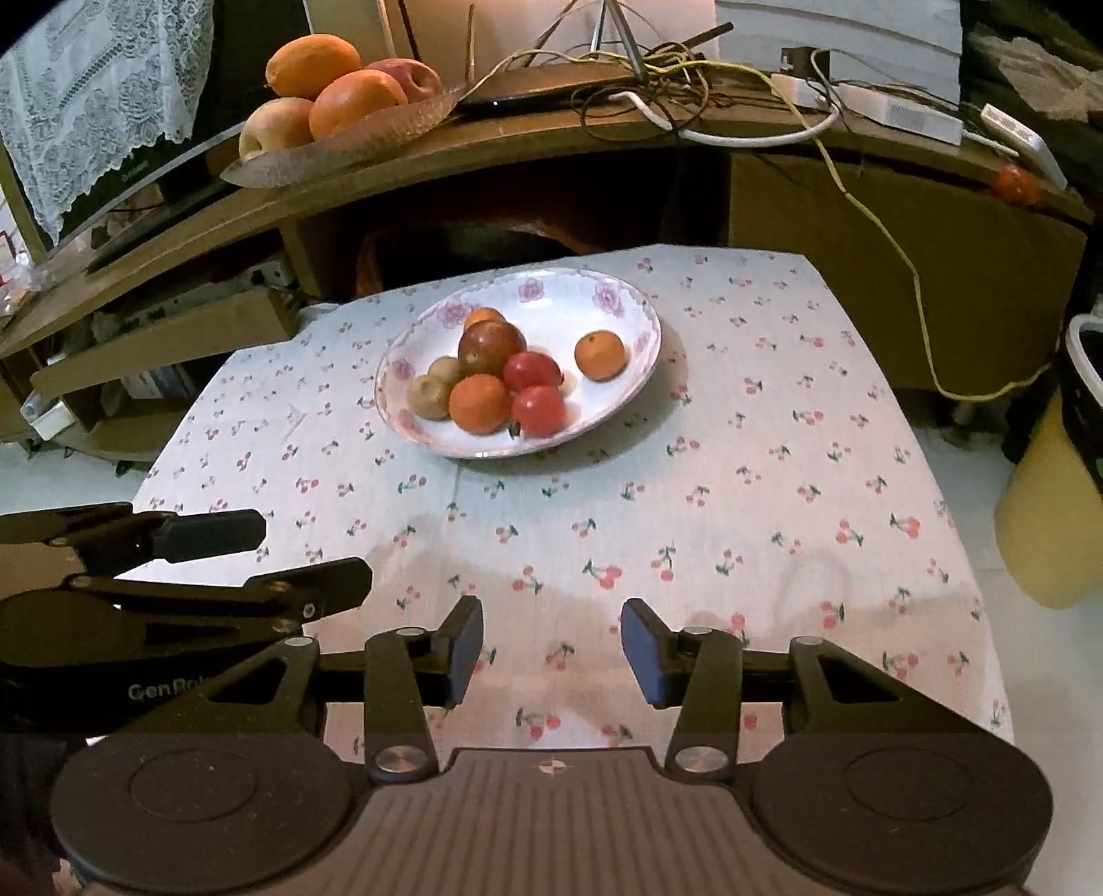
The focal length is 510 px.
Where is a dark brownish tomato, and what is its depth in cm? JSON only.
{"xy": [491, 349], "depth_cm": 29.7}
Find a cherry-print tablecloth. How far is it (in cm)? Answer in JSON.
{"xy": [793, 497], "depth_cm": 24.3}
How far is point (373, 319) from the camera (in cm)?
42.7
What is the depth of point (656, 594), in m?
0.23
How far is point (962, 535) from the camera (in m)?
0.49
